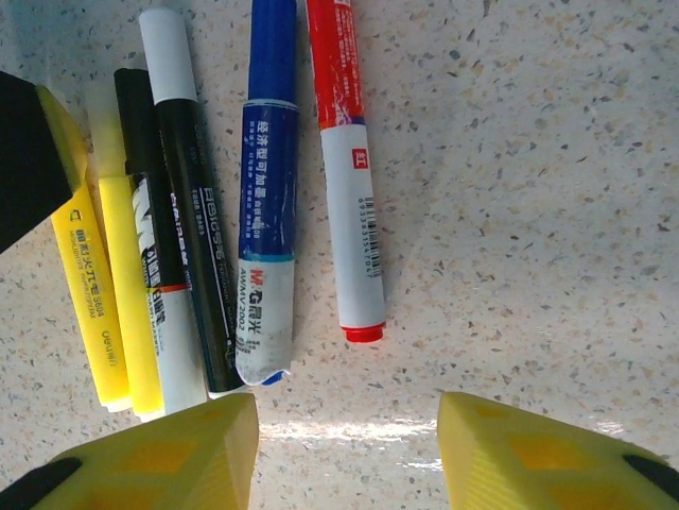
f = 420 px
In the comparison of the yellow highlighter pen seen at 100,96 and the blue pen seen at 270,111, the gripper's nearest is the blue pen.
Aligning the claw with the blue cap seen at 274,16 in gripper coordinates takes 2.3 centimetres left and 8.3 centimetres up.
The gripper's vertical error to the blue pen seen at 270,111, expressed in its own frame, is 5.6 centimetres up.
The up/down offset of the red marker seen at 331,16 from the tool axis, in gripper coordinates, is 8.3 centimetres up.
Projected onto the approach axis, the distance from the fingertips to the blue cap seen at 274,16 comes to 8.0 centimetres.
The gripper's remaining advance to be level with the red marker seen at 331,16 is 7.6 centimetres.
